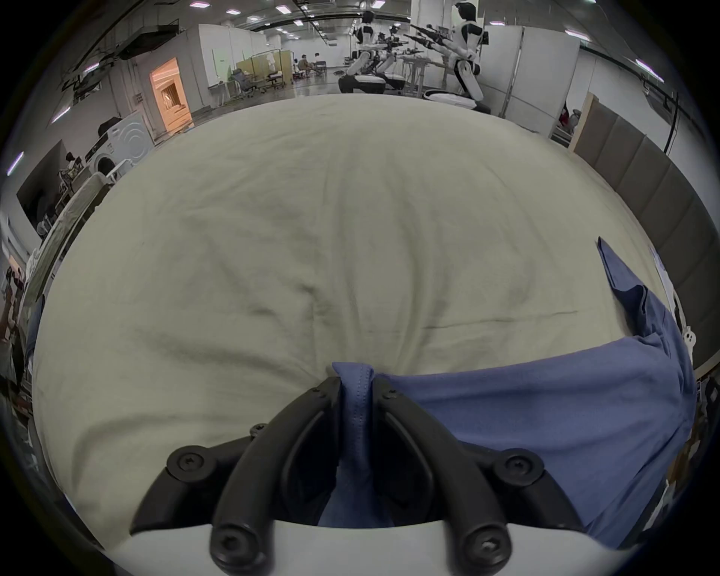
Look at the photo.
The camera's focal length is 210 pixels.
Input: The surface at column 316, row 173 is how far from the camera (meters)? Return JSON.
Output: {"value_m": 0.186}
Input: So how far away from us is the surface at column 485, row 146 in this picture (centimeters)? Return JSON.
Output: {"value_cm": 26.9}
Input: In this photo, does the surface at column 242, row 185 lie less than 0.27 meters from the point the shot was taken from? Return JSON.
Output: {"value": true}
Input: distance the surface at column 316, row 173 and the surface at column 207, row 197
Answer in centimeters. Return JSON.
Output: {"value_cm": 12.2}
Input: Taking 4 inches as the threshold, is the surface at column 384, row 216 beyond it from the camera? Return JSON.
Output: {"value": true}
